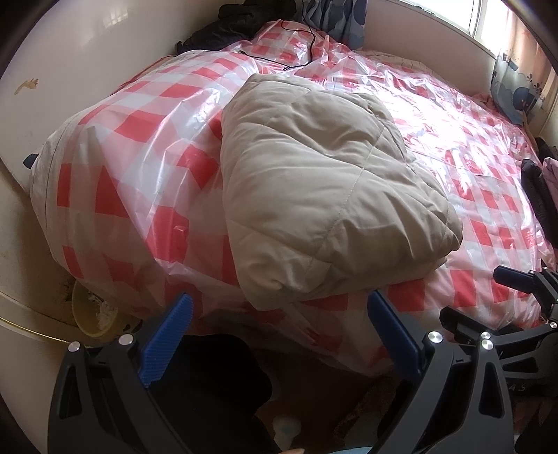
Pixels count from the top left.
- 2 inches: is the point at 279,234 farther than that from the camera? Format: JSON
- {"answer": true}
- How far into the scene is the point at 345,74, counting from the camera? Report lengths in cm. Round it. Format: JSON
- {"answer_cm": 60}
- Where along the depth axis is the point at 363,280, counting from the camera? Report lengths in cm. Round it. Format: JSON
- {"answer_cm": 19}
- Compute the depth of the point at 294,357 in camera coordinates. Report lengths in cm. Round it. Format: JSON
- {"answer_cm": 54}
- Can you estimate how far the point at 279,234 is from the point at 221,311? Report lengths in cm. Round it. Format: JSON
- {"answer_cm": 16}
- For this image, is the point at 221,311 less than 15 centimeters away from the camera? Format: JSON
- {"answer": false}
